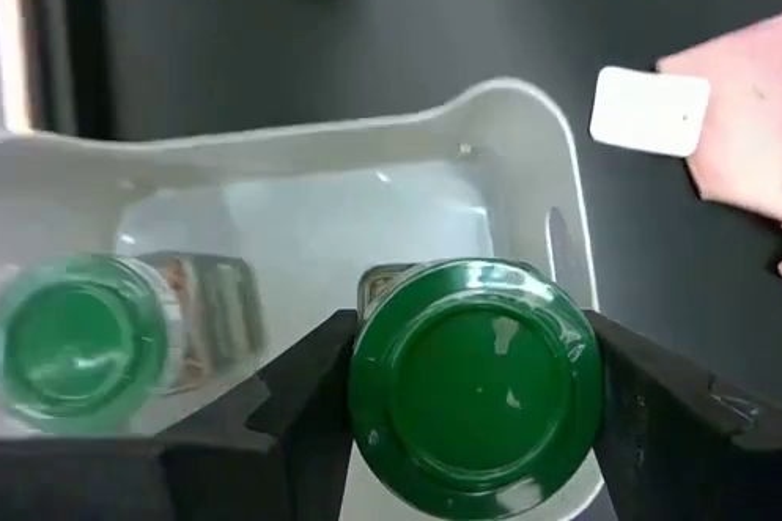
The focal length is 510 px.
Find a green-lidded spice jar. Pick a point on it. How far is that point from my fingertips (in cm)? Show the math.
Where the fingertips would meet: pixel (470, 331), depth ≈ 11.0 cm
Green-lidded spice jar: pixel (477, 383), depth ≈ 8.2 cm
Forward = object depth - fingertip depth = 8.2 - 11.0 = -2.8 cm
Right of the fingertips ≈ -0.1 cm
Down from the fingertips ≈ 0.4 cm
Straight-line distance = sqrt(forward^2 + right^2 + down^2) = sqrt((-2.8)^2 + (-0.1)^2 + 0.4^2) = 2.8 cm
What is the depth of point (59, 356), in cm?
12.0
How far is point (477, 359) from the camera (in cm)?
8.2
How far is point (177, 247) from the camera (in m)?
0.229
